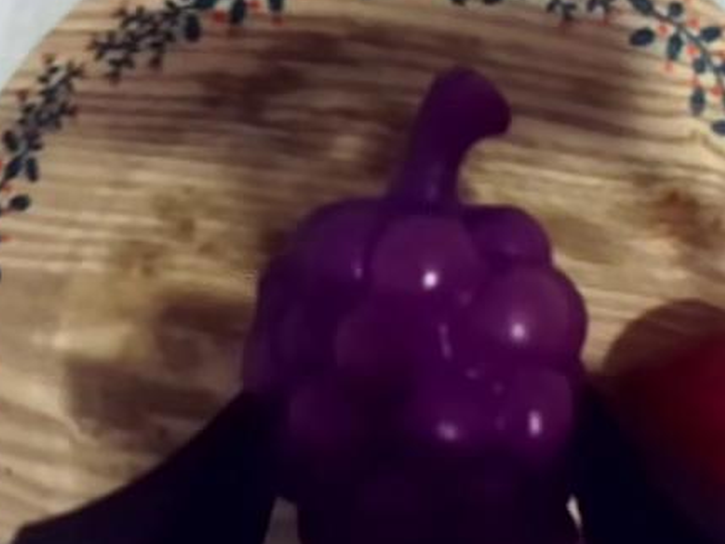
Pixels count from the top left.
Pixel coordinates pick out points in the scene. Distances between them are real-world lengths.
How far is the spot at pixel (693,220) located from the spot at pixel (707,94)? A rough figure will do. Don't use digits.
Answer:
Three centimetres.
what's the real distance the spot at pixel (239,88) to the spot at pixel (532,54)
A rough figure will do. Don't use digits.
Answer:
Eight centimetres.
Quick check: how far is the spot at pixel (626,113) from the spot at pixel (136,266)? A rough figure will do. Don't use digits.
Answer:
Fourteen centimetres.
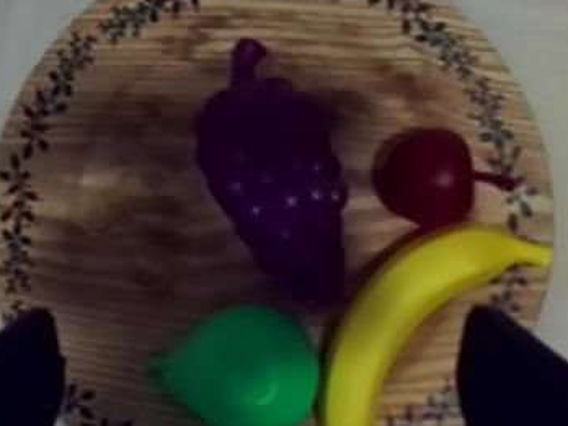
How far is the spot at pixel (155,84) located from the grapes at (273,185)? A rough figure will do. Don't use digits.
Answer:
Ten centimetres.
what's the real distance the spot at pixel (12,281) to the spot at pixel (266,348)
A rough figure will do. Don't use digits.
Answer:
Fifteen centimetres.
Quick check: how far is the spot at pixel (364,283) from the spot at pixel (323,224)? A rough figure will do. Don't use digits.
Answer:
Four centimetres.
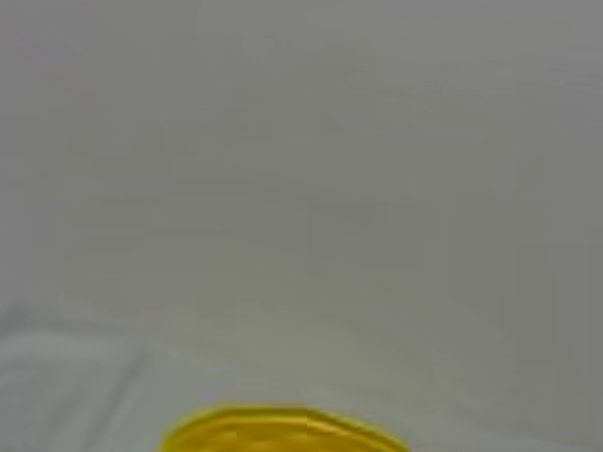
How far is the spot at pixel (268,321) located from the spot at pixel (542,260)? A rough figure will do. Don't use digits.
Answer:
Twenty-three centimetres.
what's the real distance the spot at pixel (139,42) to the spot at pixel (202,137)
A rough figure will do. Don't use digits.
Answer:
Nine centimetres.
Quick check: how far is the spot at pixel (595,393) from the spot at pixel (95,382)? A rough figure will do. Don't use digits.
Answer:
Forty-two centimetres.
